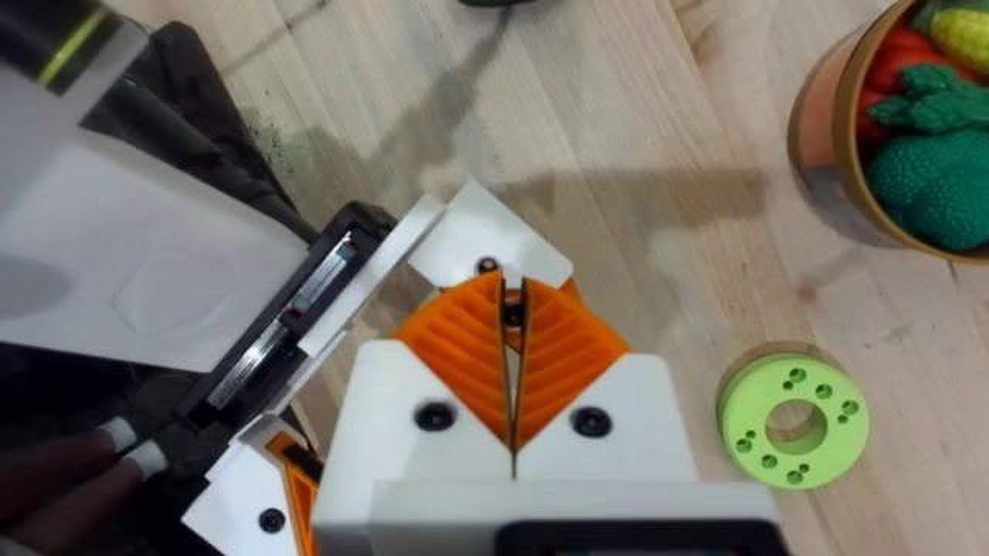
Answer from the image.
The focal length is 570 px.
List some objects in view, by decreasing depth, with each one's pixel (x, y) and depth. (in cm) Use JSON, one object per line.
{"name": "green plastic ring", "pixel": [838, 433], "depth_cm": 35.4}
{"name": "brown bowl", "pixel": [822, 133], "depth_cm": 28.9}
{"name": "red toy vegetable", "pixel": [903, 47], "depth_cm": 27.7}
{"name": "green toy broccoli", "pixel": [932, 181], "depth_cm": 25.8}

